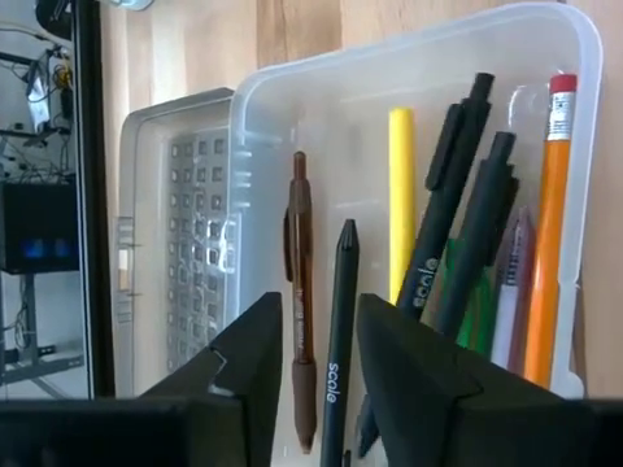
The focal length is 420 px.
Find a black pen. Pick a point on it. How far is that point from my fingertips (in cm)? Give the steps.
Where the fingertips would meet: pixel (320, 310), depth ≈ 11.0 cm
Black pen: pixel (489, 201), depth ≈ 13.7 cm
Forward = object depth - fingertip depth = 13.7 - 11.0 = 2.7 cm
Right of the fingertips ≈ 5.8 cm
Down from the fingertips ≈ -3.1 cm
Straight-line distance = √(forward² + right² + down²) = √(2.7² + 5.8² + (-3.1)²) = 7.1 cm
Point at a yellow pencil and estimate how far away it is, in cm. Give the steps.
Pixel: (403, 131)
Edges: (403, 108), (403, 279)
Apparent size = 279 - 108 = 171 px
True size ≈ 6.6 cm
Depth = focal length × true size / apparent size = 420 × 6.6 / 171 = 16.2 cm
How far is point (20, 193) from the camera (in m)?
2.215
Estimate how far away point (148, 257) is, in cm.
30.7
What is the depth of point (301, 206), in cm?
20.1
